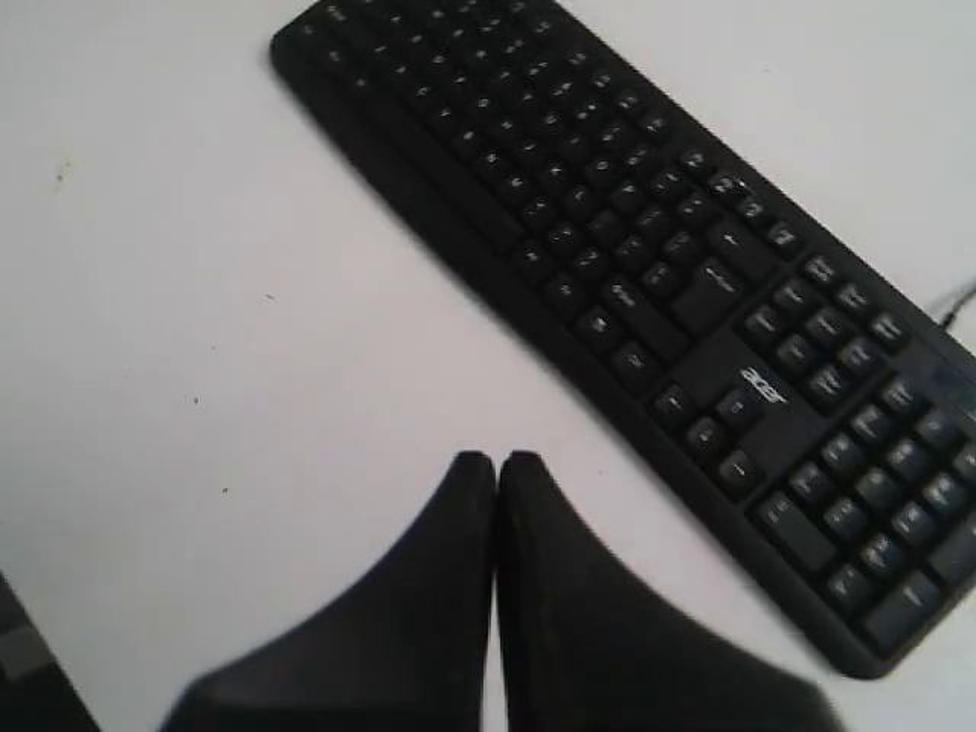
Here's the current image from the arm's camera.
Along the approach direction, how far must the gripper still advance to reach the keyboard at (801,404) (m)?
0.211 metres.
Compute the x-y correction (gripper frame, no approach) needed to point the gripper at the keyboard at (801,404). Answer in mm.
Right: 145 millimetres, then down: 77 millimetres.
